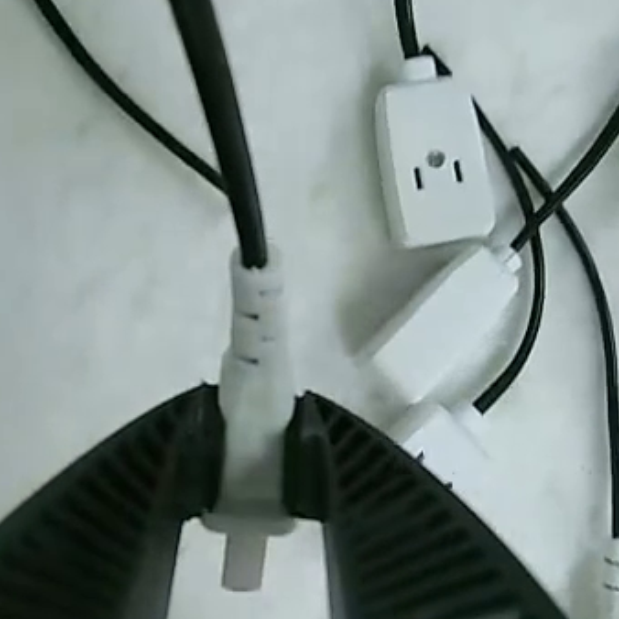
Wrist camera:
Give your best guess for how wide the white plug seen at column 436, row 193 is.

3.1 centimeters

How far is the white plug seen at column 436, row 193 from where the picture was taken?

25.0 centimeters

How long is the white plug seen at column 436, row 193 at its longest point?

5.8 centimeters

